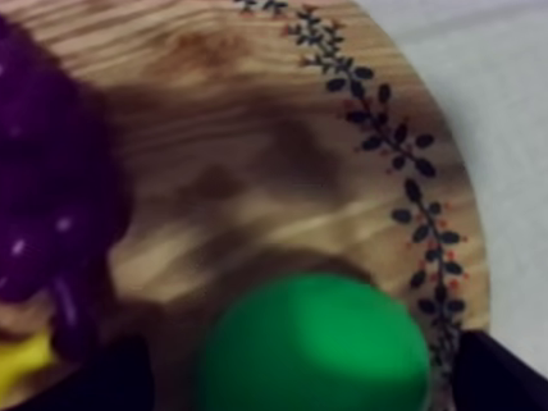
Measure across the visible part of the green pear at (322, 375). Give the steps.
Physical span ≈ 6.1 cm
Edges: (196, 375), (429, 375)
Span in the image = 429 - 196 = 233 px
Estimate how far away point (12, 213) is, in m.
0.10
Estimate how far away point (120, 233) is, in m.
0.15
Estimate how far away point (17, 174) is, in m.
0.10
